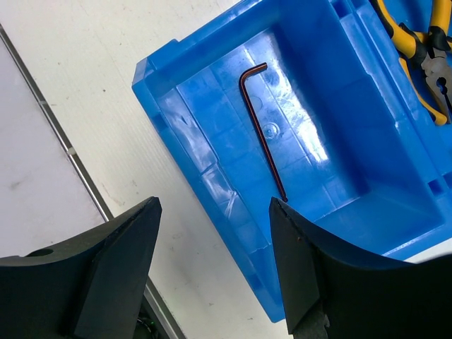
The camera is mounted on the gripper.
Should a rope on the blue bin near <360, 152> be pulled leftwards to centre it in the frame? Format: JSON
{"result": "yes"}
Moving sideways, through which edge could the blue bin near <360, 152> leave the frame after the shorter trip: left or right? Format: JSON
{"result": "right"}
